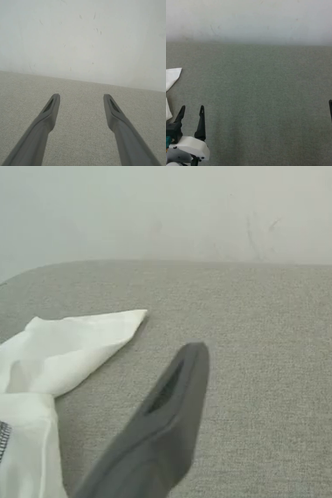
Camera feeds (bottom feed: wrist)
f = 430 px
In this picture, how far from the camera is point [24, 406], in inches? 12.1
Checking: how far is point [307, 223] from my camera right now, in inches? 23.9
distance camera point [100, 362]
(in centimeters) 37.6
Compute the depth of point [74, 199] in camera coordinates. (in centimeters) 70.1
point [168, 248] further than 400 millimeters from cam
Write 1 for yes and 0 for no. 1
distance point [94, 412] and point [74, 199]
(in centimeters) 45.2
